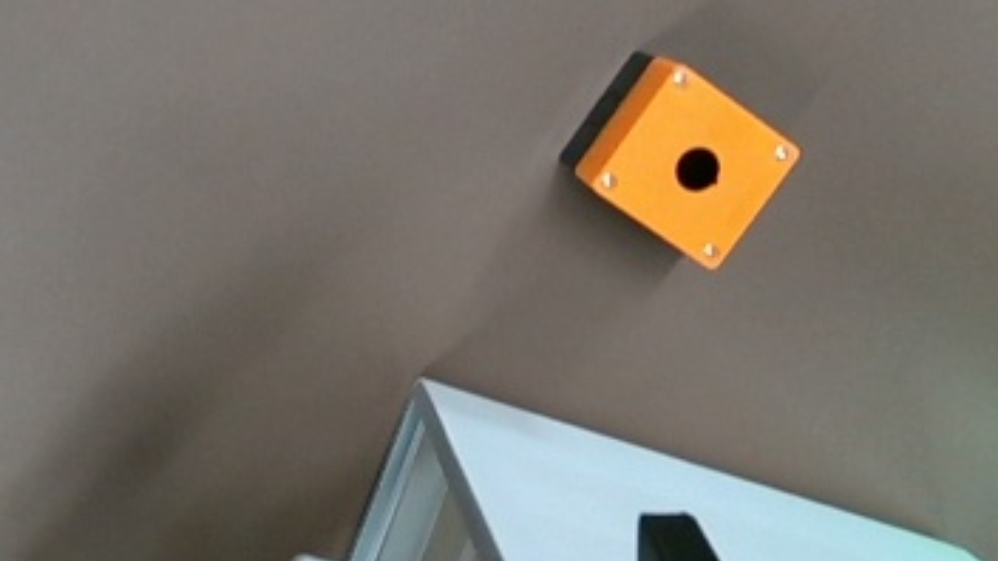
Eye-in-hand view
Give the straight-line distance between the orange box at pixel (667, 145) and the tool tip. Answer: 382 millimetres
